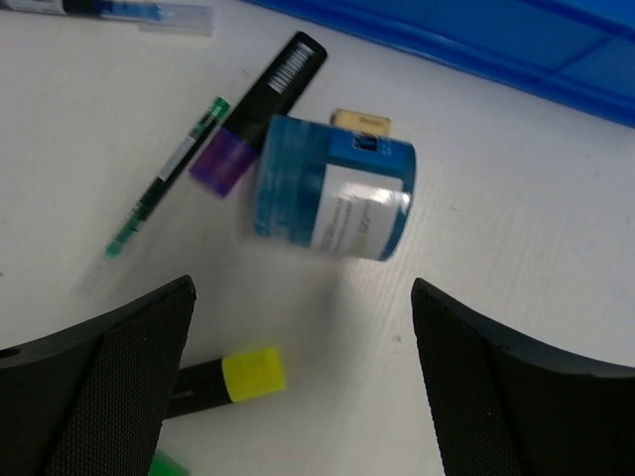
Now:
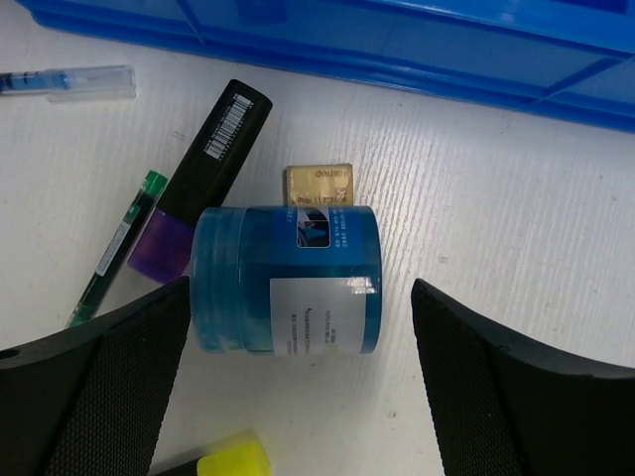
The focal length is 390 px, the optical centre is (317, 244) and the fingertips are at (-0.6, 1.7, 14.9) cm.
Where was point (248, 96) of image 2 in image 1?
[310, 45]
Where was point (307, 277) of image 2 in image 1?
[358, 169]
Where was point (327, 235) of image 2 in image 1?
[376, 146]
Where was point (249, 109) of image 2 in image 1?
[309, 56]
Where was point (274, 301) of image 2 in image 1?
[327, 186]
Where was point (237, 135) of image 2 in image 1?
[298, 76]
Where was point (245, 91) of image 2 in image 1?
[308, 41]
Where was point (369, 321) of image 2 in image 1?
[395, 230]
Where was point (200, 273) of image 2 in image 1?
[270, 159]
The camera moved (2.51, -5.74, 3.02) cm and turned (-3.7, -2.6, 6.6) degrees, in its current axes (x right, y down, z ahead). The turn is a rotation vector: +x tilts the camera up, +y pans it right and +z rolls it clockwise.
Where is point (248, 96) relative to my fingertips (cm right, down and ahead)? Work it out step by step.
Same point in image 1: (310, 45)
Lens distortion: small
Corrected for the turn = (310, 45) rotated by (3.7, 2.6, -6.6) degrees = (303, 14)
Shift in y = 14 - 96 = -82 px
Pixels from centre = 14 - 244 = -230 px
Depth = (focal length × move down - pixels from centre × move ahead) / shift = (390 × (-5.74) - (-230) × 3.02) / (-82) = (-2238.6 - (-694.6)) / (-82) = -1544 / (-82) = 18.8 cm
Right of the camera = (x - centre x) × depth / focal length = (248 - 317) × 18.8 / 390 = -3.3 cm
Down from the camera = (y - centre y) × depth / focal length = (96 - 244) × 18.8 / 390 = -7.1 cm
Offset = (right, down, depth) - fingertips = (-3.3, -7.1, 18.8) - (-0.6, 1.7, 14.9) = (-2.7, -8.8, 3.9) cm
Would the fingertips close on that exact spot? no
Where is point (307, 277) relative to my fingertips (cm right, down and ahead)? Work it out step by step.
Same point in image 1: (358, 169)
Lens distortion: small
Corrected for the turn = (358, 169) rotated by (3.7, 2.6, -6.6) degrees = (366, 137)
Shift in y = 137 - 277 = -140 px
Pixels from centre = 137 - 244 = -107 px
Depth = (focal length × move down - pixels from centre × move ahead) / shift = (390 × (-5.74) - (-107) × 3.02) / (-140) = (-2238.6 - (-323.14)) / (-140) = -1915.46 / (-140) = 13.7 cm
Right of the camera = (x - centre x) × depth / focal length = (307 - 317) × 13.7 / 390 = -0.4 cm
Down from the camera = (y - centre y) × depth / focal length = (277 - 244) × 13.7 / 390 = 1.2 cm
Offset = (right, down, depth) - fingertips = (-0.4, 1.2, 13.7) - (-0.6, 1.7, 14.9) = (0.2, -0.5, -1.2) cm
Would the fingertips close on that exact spot? maybe
